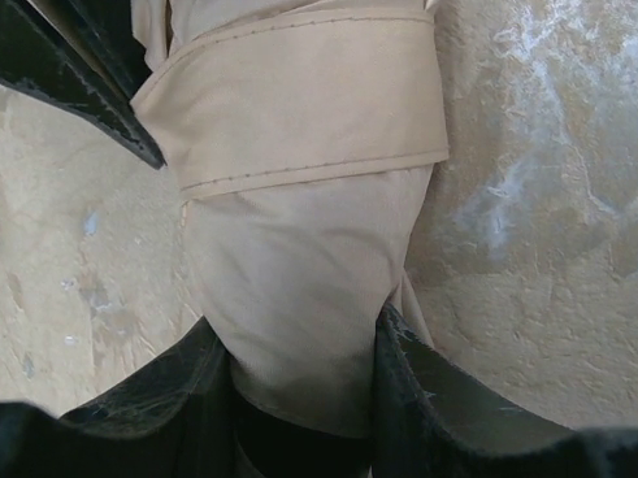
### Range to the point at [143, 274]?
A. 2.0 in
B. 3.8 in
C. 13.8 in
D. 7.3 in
D.

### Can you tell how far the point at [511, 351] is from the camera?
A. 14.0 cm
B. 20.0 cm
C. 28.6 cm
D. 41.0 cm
A.

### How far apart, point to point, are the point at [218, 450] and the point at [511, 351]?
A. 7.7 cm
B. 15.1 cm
A.

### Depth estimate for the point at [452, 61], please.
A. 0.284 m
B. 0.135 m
B.

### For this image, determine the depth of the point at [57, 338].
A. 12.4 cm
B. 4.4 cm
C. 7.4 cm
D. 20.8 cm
D.

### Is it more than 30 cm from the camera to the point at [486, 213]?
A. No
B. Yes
A.

